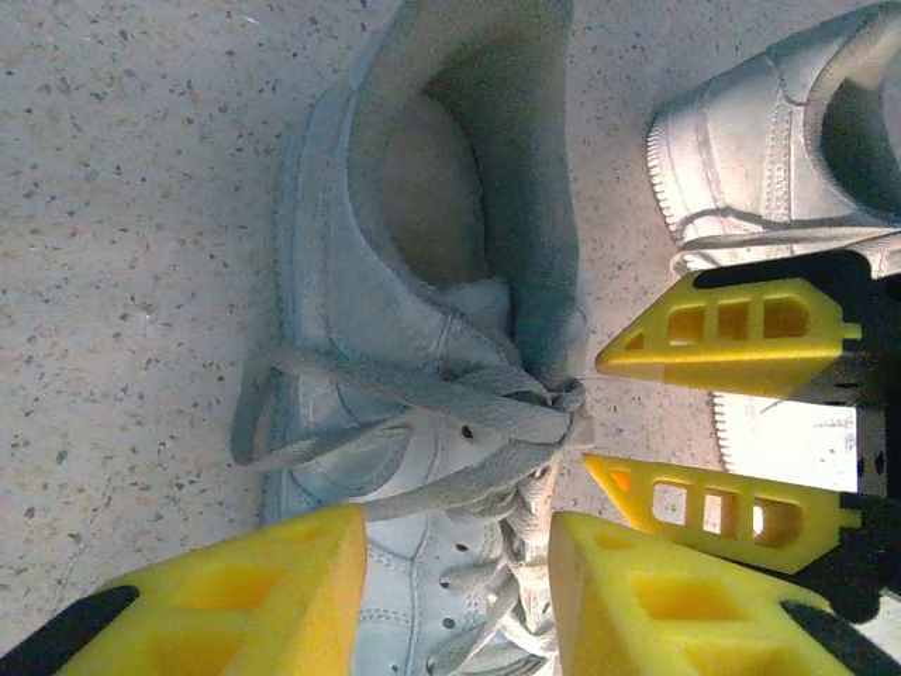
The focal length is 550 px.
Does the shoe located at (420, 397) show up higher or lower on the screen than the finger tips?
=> higher
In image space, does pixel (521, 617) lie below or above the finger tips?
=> below
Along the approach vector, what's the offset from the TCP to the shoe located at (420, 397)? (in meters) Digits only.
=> 0.045
